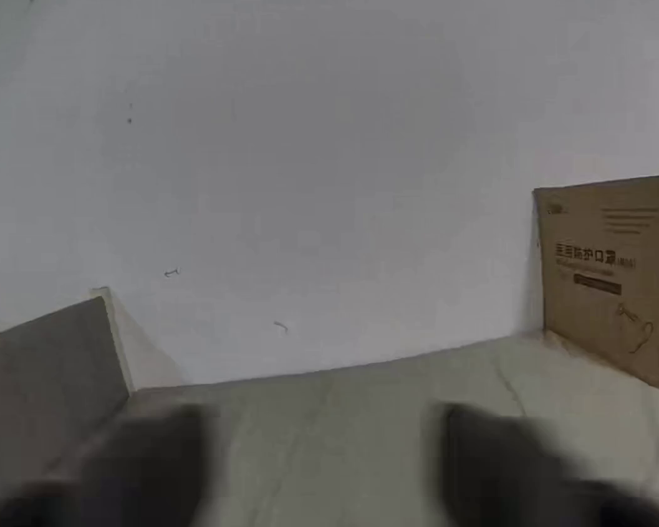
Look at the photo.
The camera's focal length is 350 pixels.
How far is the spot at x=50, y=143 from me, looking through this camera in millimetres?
roughly 1017 mm
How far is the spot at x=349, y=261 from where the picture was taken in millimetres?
roughly 1099 mm
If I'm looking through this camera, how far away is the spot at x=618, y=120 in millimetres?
roughly 1040 mm
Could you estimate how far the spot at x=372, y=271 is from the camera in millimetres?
roughly 1104 mm
